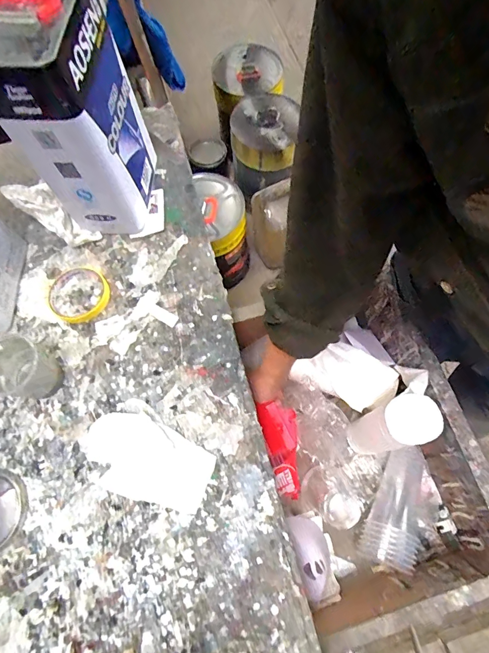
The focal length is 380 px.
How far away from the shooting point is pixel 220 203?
47.24 inches

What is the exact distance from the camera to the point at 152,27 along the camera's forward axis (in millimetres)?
831

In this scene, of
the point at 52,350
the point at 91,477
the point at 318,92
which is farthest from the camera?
the point at 52,350

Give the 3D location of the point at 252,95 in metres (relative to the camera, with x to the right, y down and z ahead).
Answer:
(0.033, -0.790, 1.336)

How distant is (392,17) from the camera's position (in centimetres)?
20.2

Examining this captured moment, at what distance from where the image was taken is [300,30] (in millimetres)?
2004

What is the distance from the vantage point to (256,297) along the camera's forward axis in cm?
132.7

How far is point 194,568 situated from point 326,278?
0.365m

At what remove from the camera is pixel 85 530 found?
447 mm

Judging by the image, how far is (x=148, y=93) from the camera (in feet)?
4.179

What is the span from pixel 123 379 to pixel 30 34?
0.378m

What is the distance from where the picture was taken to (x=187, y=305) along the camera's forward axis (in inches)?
21.66

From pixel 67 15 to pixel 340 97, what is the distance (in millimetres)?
328

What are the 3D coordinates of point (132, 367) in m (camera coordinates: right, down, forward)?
(-0.151, 0.057, 0.518)

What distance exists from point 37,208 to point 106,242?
0.106 m

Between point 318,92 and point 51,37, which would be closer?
point 318,92

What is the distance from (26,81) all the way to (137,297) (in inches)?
10.53

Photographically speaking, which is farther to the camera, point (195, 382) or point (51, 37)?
point (195, 382)

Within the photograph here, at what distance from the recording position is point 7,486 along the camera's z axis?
47.3 cm

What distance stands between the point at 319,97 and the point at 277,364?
1.114ft

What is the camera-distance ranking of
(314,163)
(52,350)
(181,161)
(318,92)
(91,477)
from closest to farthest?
1. (318,92)
2. (314,163)
3. (91,477)
4. (52,350)
5. (181,161)

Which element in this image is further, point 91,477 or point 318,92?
point 91,477

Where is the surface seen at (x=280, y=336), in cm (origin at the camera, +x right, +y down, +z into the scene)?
(4.7, 1.5, 48.0)
